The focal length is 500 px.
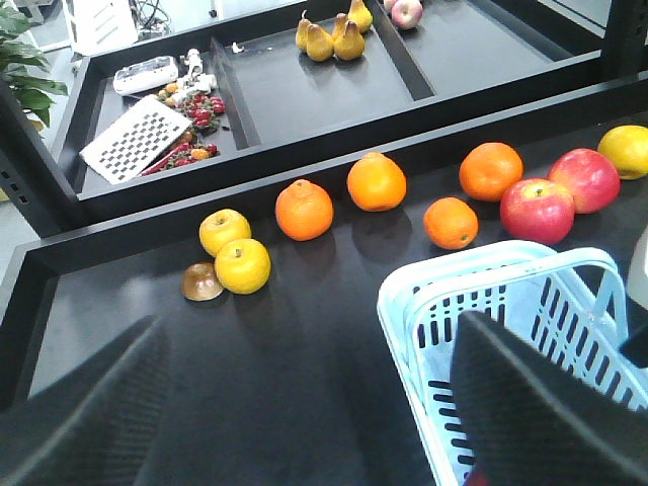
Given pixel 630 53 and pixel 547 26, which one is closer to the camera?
pixel 630 53

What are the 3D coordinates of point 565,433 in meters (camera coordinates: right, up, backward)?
(0.037, -0.030, -0.073)

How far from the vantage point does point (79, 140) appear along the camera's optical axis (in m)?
1.13

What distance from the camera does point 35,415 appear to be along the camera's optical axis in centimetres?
7.9

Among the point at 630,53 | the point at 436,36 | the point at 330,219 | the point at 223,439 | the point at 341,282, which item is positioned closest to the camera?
the point at 223,439

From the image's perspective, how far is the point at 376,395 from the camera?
59.2cm

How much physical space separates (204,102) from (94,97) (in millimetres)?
342

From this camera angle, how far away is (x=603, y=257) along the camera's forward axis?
39.3cm

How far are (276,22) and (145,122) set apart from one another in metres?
0.54

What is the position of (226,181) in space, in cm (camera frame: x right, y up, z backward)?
(-16.1, 7.8, -92.1)

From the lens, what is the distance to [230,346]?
2.218ft

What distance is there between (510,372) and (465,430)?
3.4 cm

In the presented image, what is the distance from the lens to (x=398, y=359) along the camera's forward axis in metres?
0.45

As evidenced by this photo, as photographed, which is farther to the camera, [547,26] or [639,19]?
[547,26]

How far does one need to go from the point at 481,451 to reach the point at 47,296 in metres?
0.84

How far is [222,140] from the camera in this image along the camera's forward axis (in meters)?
1.08

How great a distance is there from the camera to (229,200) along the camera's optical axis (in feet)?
2.71

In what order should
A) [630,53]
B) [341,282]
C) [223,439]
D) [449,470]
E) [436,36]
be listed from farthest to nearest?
1. [436,36]
2. [630,53]
3. [341,282]
4. [223,439]
5. [449,470]

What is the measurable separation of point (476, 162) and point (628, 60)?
35.3 cm

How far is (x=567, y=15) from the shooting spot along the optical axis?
1.06 m

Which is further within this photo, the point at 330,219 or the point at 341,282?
the point at 330,219

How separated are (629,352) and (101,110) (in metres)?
1.24

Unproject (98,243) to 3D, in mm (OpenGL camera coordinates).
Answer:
(-353, -32, -825)
